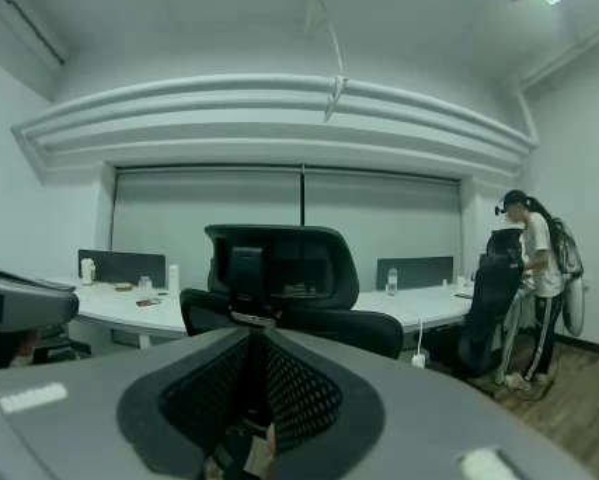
From where the picture was taken, the surface at x=263, y=169 is about 1.66 m away.
Of the surface at x=205, y=150 and the surface at x=379, y=225, the one in front from the camera's view is the surface at x=205, y=150.
The surface at x=372, y=139 has a depth from the camera of 1.59 m.
